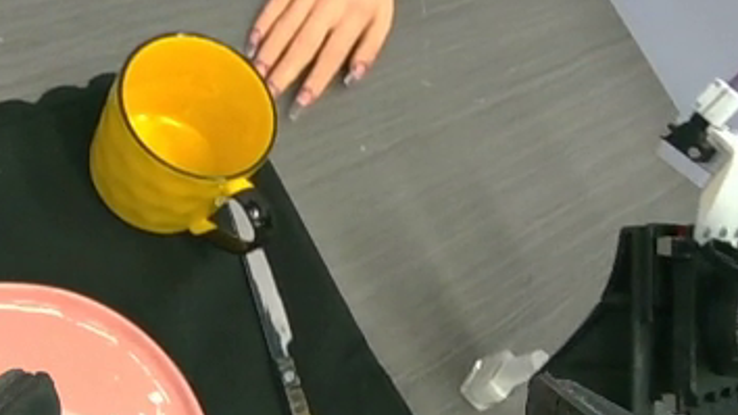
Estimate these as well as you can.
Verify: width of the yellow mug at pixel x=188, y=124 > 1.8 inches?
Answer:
Yes.
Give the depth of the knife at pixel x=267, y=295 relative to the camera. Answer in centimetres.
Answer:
49.6
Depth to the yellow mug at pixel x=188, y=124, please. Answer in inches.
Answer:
19.8
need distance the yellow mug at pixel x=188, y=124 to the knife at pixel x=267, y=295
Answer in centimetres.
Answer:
11.6
